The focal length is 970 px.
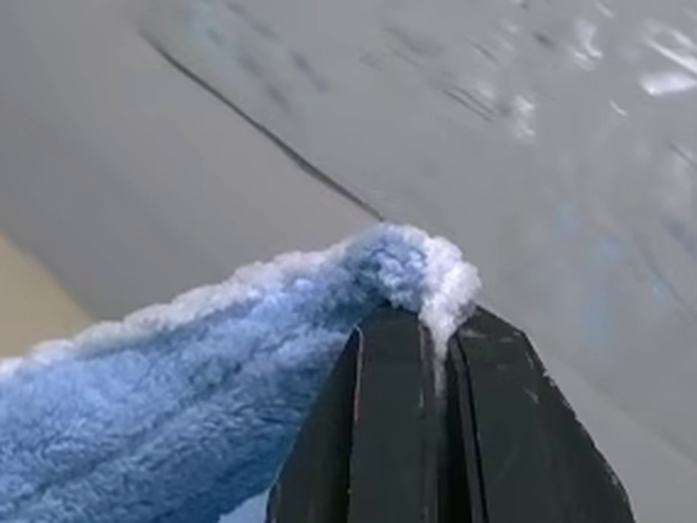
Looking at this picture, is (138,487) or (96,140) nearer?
(138,487)

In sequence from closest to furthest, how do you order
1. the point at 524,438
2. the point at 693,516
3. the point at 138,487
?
the point at 524,438
the point at 138,487
the point at 693,516

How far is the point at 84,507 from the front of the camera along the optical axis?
0.136 m

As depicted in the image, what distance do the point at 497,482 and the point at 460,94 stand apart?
0.862 metres

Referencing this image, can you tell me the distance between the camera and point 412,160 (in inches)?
37.25

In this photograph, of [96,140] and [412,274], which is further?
[96,140]

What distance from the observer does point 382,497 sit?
91 millimetres

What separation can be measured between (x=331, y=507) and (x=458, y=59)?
87.3 cm

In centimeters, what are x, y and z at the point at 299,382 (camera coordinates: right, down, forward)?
(-0.7, 1.7, 13.6)

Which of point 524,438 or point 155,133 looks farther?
point 155,133

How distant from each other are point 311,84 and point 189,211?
0.191 m

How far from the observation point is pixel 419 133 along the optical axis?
944mm

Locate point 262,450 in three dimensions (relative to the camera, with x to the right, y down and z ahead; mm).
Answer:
(-12, 27, 138)

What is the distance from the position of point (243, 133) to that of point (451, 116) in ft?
0.730

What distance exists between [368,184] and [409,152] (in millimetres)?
52

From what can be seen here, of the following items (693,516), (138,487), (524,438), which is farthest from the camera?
(693,516)

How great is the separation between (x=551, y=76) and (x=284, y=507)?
0.856 metres

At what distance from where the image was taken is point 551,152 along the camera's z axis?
0.903 metres

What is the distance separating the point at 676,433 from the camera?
0.874 m

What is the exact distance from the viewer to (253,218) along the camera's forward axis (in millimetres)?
1005

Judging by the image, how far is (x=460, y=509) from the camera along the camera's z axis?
0.093 meters

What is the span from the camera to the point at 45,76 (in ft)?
3.559

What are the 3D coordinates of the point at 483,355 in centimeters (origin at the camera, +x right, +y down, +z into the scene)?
(1.6, 1.1, 11.2)
